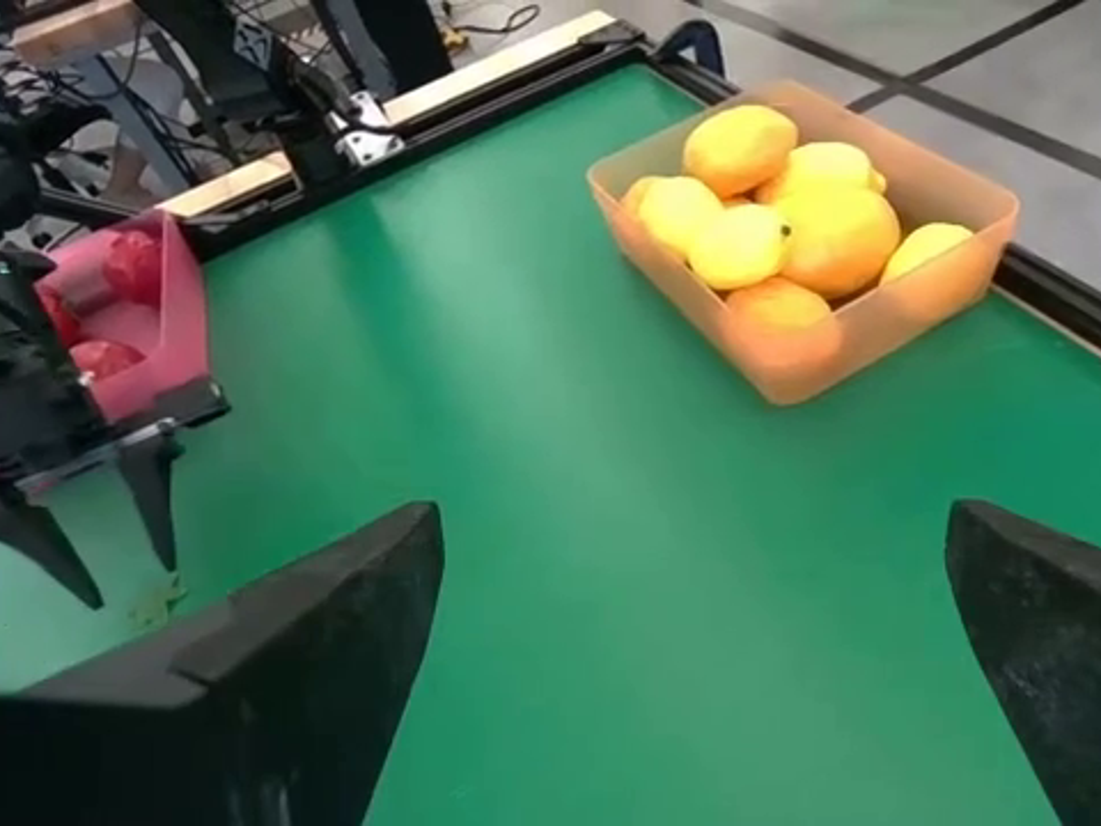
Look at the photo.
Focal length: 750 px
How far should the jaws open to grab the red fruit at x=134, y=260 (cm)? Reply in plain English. The width of the red fruit at x=134, y=260 is 5.2 centimeters.
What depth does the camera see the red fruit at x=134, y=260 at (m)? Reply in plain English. The depth of the red fruit at x=134, y=260 is 0.683 meters.
